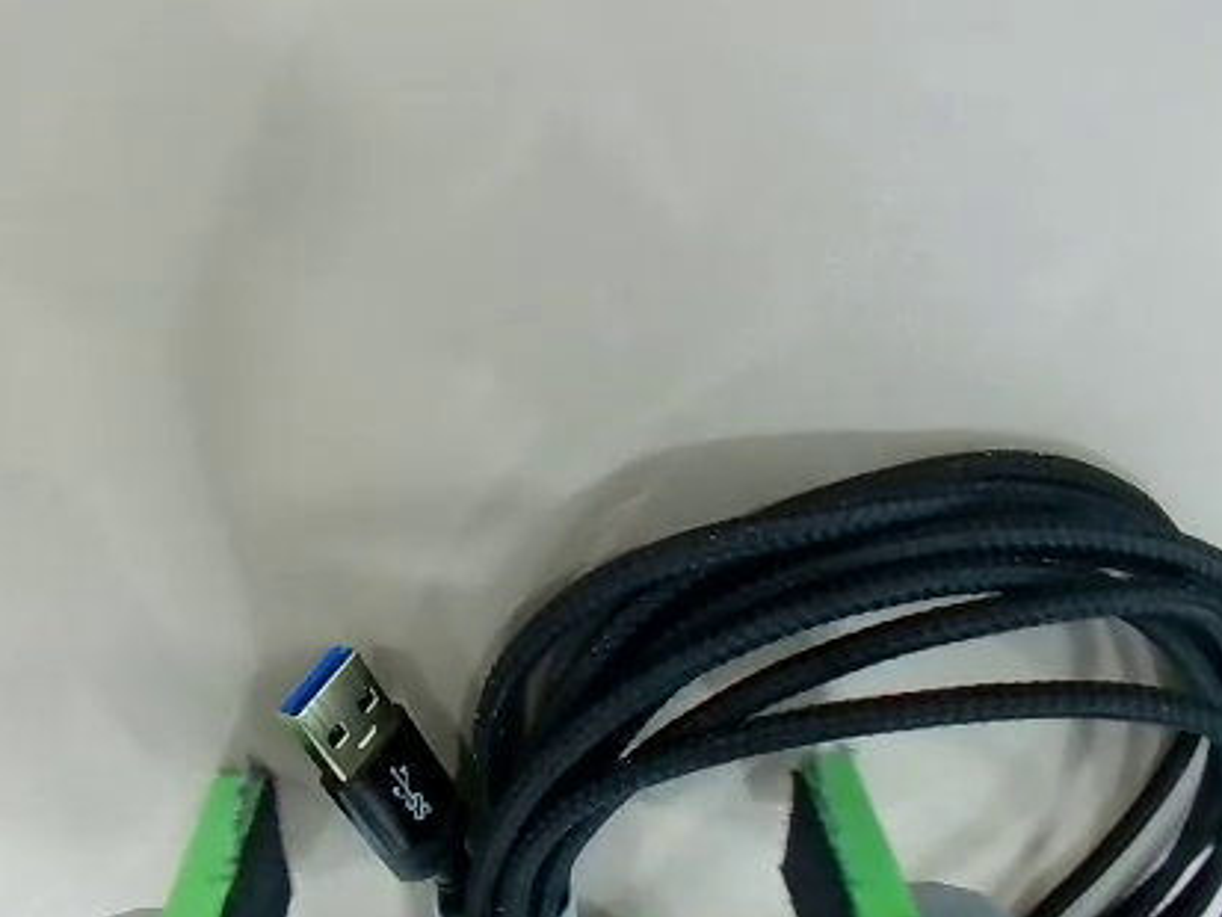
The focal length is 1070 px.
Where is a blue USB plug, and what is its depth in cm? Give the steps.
Position in the image: (368, 755)
Opposite edges: (334, 797), (422, 736)
Apparent size = sqrt((422 - 334)**2 + (797 - 736)**2) = 107 px
True size ~ 1.3 cm
Depth = focal length * true size / apparent size = 1070 * 1.3 / 107 = 13.0 cm
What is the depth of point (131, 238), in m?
0.107
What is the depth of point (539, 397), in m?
0.119
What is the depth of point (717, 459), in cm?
12.5
